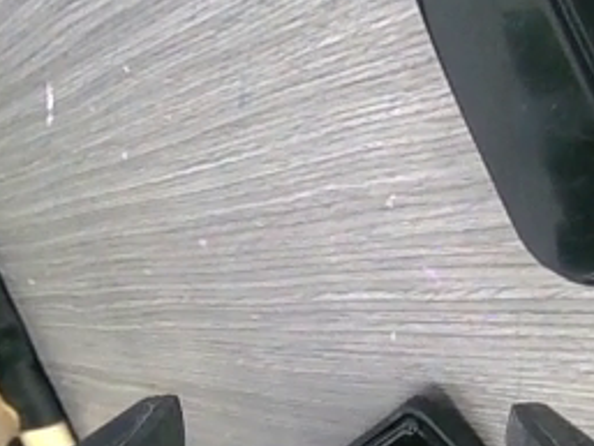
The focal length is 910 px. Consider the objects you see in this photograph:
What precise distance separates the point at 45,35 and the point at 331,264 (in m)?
0.178

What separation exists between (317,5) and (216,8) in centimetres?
5.0

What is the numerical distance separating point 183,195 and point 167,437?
0.735 ft

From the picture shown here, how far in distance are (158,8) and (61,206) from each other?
6.74 inches

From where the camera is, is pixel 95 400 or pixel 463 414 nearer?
pixel 463 414

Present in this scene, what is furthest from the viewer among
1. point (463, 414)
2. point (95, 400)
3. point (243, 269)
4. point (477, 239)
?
point (95, 400)

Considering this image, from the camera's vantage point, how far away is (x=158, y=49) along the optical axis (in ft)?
1.072

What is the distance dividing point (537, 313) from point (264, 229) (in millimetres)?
117

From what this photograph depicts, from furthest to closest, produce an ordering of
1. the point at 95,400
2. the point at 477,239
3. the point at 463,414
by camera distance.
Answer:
the point at 95,400
the point at 463,414
the point at 477,239

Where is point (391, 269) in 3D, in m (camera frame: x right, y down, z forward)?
(0.029, 0.014, 0.270)

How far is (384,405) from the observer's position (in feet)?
0.990

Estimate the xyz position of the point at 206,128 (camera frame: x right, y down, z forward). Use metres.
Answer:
(-0.031, -0.032, 0.322)

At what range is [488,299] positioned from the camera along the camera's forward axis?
0.792 ft

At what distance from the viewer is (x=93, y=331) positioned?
49.6 centimetres

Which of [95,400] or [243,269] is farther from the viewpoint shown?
[95,400]

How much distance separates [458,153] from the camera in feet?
0.757

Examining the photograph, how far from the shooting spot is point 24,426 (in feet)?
1.968

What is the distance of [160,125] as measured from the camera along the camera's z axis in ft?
1.137

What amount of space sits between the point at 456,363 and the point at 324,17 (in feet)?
0.344

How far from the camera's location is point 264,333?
348mm

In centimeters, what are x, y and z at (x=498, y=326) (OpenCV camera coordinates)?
(5.5, 2.8, 24.3)

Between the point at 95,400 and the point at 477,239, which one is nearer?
the point at 477,239

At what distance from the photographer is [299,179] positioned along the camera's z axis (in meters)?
0.290
